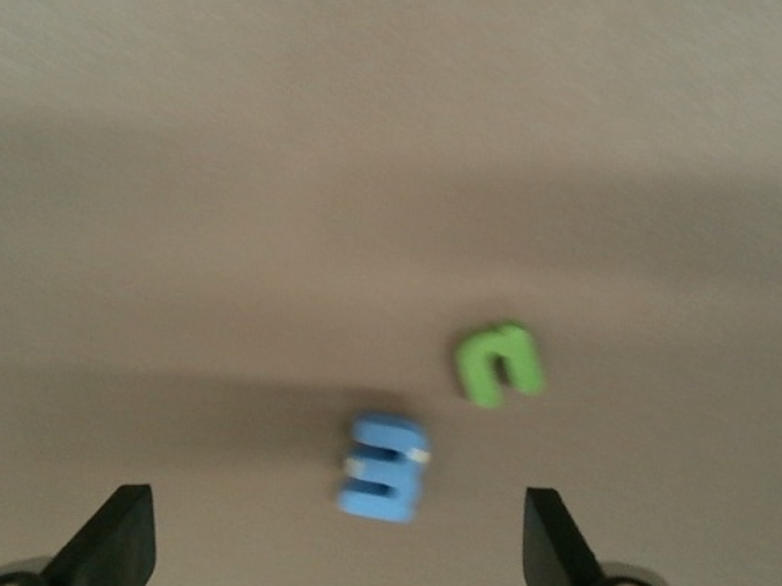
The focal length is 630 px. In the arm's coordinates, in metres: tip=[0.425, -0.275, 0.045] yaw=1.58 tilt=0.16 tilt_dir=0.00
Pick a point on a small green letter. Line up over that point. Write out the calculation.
Small green letter: pixel (509, 344)
Going straight down, the gripper lands at: (348, 428)
Gap right in the image ≈ 0.052 m
Gap up in the image ≈ 0.033 m
Image right, in the arm's axes = (cos(yaw), sin(yaw)) = (cos(1.58), sin(1.58)) = (-0.009, 1.000)
Image up, in the arm's axes = (-sin(yaw), cos(yaw)) = (-1.000, -0.009)
Move = gap right · image right + gap up · image up = 0.052 · (-0.009, 1.000) + 0.033 · (-1.000, -0.009) = (-0.033, 0.052) m
Goal = tip + move = (0.425, -0.275) + (-0.033, 0.052) = (0.392, -0.223) m
Distance to move = √((-0.033)² + 0.052²) = 0.062 m
Lined up already (within 0.02 m)? 0.062 ≥ 0.02, so no
